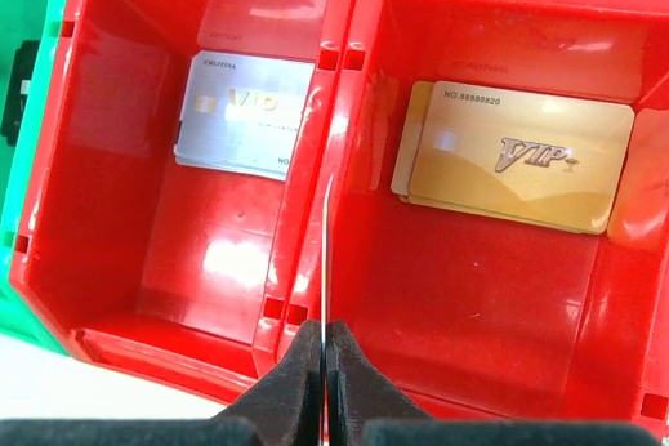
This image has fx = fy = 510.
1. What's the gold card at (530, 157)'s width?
About 5.5 cm.
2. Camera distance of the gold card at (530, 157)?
About 21.9 cm.
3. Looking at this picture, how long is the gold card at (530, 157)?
About 8.5 cm.
